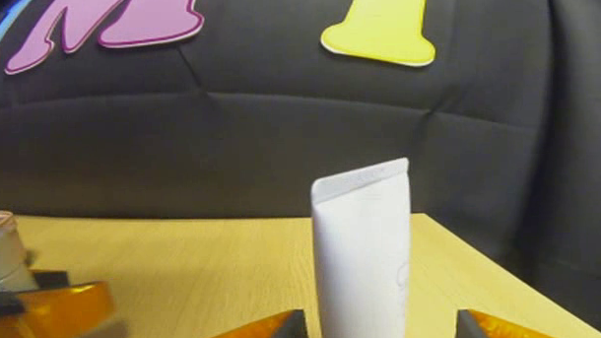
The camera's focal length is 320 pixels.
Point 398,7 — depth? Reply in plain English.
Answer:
Relative to the camera, point 398,7 sits at a depth of 38.5 cm.
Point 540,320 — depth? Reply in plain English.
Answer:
Relative to the camera, point 540,320 sits at a depth of 17.4 cm.
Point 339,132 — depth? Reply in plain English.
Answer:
Relative to the camera, point 339,132 sits at a depth of 43.3 cm.
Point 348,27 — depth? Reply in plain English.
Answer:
Relative to the camera, point 348,27 sits at a depth of 38.5 cm.
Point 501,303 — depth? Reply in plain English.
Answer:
Relative to the camera, point 501,303 sits at a depth of 21.3 cm.
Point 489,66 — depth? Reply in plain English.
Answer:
Relative to the camera, point 489,66 sits at a depth of 43.2 cm.
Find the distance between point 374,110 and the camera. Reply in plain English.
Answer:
The picture puts point 374,110 at a depth of 42.9 cm.
